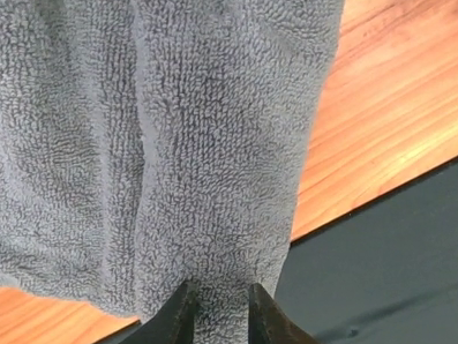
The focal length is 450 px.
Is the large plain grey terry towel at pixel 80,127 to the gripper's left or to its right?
left

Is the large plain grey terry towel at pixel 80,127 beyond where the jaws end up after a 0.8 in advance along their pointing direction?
Yes

